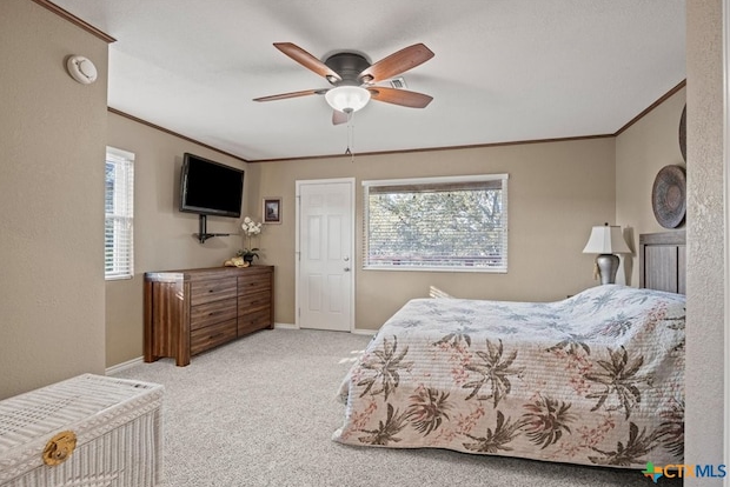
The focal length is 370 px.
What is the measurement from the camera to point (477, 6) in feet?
6.11

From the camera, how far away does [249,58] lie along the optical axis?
2389 mm

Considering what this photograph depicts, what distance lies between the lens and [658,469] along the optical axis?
180 cm

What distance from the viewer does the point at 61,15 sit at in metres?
1.90

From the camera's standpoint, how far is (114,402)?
60.2 inches

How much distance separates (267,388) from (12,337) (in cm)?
174

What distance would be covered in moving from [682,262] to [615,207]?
1.56 meters

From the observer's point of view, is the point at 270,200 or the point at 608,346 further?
the point at 270,200

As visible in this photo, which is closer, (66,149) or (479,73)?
(66,149)

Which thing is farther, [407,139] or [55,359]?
[407,139]

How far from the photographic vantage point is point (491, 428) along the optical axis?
199 centimetres

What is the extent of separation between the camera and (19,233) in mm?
1709

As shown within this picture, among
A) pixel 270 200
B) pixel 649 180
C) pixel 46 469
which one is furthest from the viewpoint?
pixel 270 200

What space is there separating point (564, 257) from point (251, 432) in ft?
12.0

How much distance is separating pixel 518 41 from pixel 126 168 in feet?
11.6

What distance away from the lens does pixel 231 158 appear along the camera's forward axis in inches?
198

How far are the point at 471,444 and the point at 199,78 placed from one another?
2977 mm

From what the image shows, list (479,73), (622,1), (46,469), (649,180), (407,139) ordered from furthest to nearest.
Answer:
(407,139) > (649,180) > (479,73) > (622,1) > (46,469)

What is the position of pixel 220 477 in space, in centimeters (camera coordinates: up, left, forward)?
(-119, 73, 187)

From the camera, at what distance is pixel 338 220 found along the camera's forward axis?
501 centimetres

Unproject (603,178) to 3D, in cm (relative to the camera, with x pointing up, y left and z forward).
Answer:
(72, -261, 405)

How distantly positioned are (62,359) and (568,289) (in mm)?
4457

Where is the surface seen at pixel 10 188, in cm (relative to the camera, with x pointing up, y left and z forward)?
(25, 160, 167)
